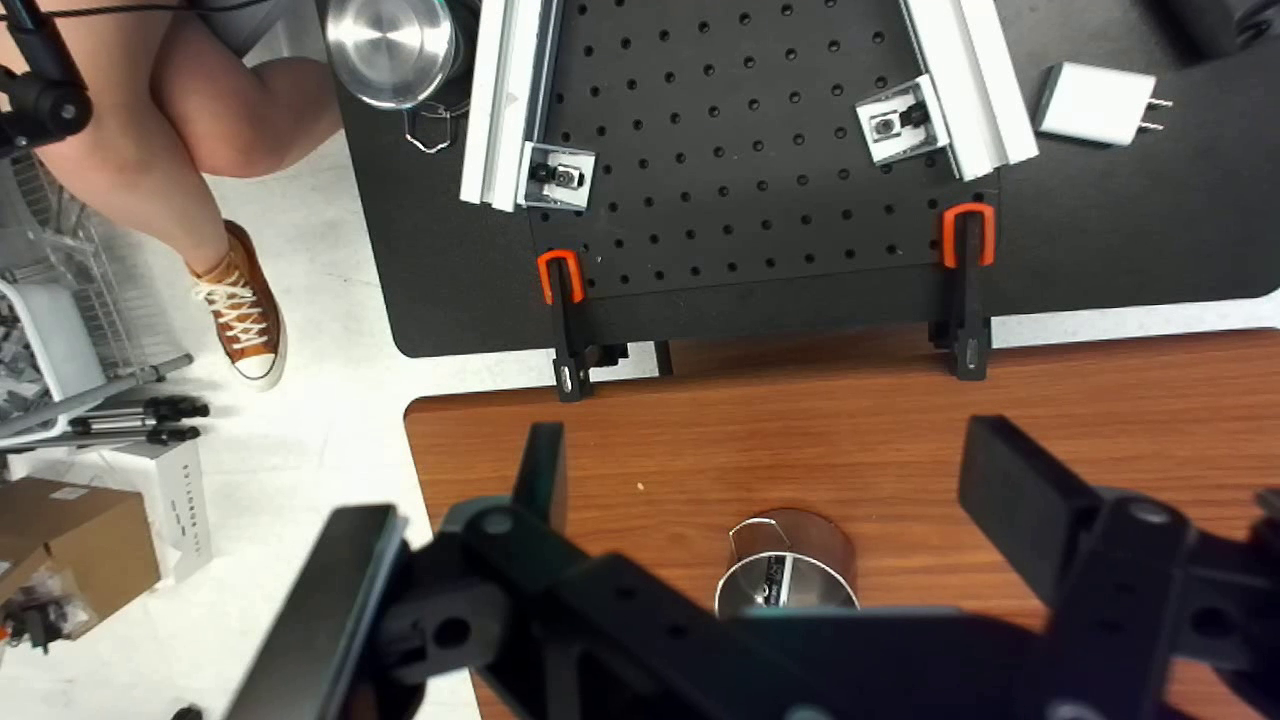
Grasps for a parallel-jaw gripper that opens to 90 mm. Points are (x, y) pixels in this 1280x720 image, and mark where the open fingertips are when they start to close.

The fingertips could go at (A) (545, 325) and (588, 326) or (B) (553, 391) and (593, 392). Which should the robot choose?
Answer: A

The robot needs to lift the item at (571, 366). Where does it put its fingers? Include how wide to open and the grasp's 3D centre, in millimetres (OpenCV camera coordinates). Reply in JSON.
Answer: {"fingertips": [[546, 328], [587, 328]], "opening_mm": 33, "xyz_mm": [-55, -25, 543]}

